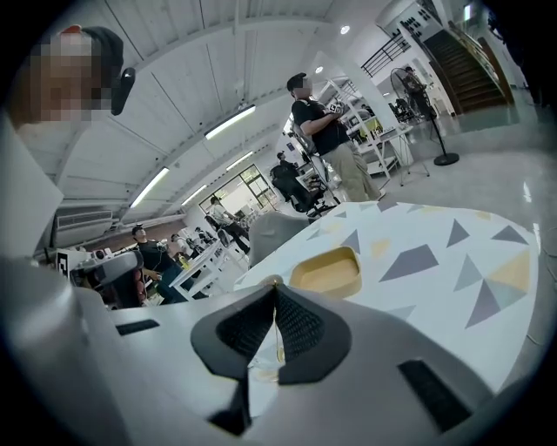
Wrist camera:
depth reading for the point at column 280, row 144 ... 4.19 m
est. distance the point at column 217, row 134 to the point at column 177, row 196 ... 2.56 m
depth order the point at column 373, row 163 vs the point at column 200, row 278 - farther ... the point at column 373, row 163
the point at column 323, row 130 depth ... 1.05 m
